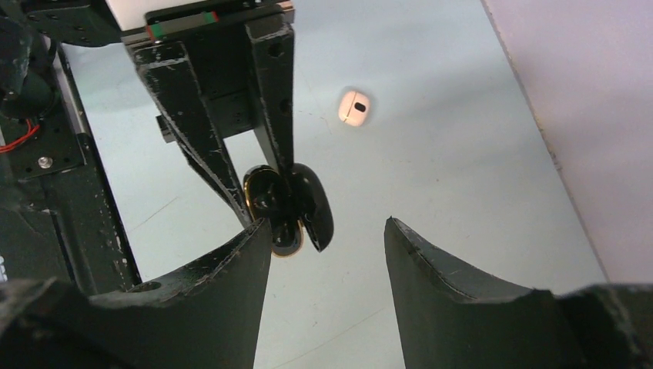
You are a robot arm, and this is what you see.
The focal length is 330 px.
Q: Depth reading at the surface at (x=146, y=203) (inches)? Roughly is fine. Number only.
A: 17
Q: What distance separates the surface at (x=555, y=15) from the camera (inches)? Roughly is fine. Number only.
A: 21
Q: please estimate depth for the surface at (x=532, y=226)
In inches, please. Roughly is fine. Number only.
A: 23
Q: between the surface at (x=349, y=108) and the surface at (x=232, y=81) which is further from camera
A: surface at (x=349, y=108)
Q: quick check: the surface at (x=165, y=237) or the surface at (x=212, y=84) closer to cam?
A: surface at (x=212, y=84)
Q: Distance of the surface at (x=555, y=15) relative to the surface at (x=232, y=81) (inches)? Roughly is fine. Number only.
A: 24
